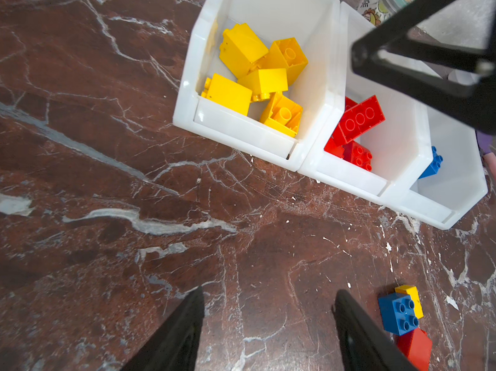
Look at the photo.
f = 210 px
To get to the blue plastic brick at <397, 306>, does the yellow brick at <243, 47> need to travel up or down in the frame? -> down
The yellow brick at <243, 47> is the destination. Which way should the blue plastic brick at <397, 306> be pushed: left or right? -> left
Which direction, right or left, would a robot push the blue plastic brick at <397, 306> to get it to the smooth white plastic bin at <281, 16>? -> left
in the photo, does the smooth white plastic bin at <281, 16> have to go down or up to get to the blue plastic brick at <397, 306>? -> down
